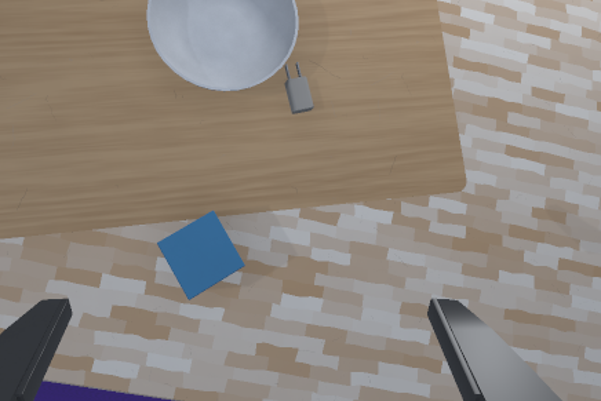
1. how far r the fingers from the cube
(a) 30.0 centimetres
(b) 16.0 centimetres
(a)
2. How much approach distance remains between the fingertips and the bowl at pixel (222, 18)?
(a) 43.0 centimetres
(b) 19.8 centimetres
(a)
3. How much more must the gripper move forward for its fingers to be level with the plug?
(a) 128.4 centimetres
(b) 37.8 centimetres
(c) 69.7 centimetres
(d) 20.5 centimetres
(b)
4. Sideways and up-down adjustment to point the claw at pixel (66, 379)?
(a) 17.9 centimetres to the right, 30.2 centimetres up
(b) 17.9 centimetres to the right, 30.2 centimetres down
(c) 17.9 centimetres to the left, 30.2 centimetres down
(d) 17.9 centimetres to the left, 30.2 centimetres up
(c)
5. find the forward offset of pixel (66, 379) from the fingertips along the gripper's pointing direction
(a) 2.3 centimetres
(b) 9.6 centimetres
(c) 19.7 centimetres
(d) 4.7 centimetres
(c)
